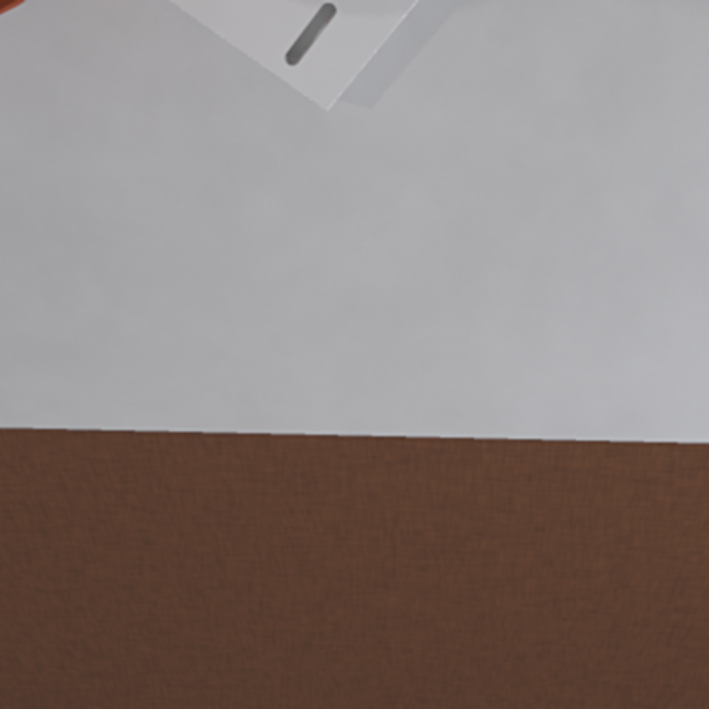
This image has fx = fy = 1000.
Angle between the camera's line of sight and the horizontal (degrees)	48 degrees
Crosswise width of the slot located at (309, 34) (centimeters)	0.5cm
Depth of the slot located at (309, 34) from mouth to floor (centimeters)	0.6cm
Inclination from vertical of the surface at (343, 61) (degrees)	90 degrees
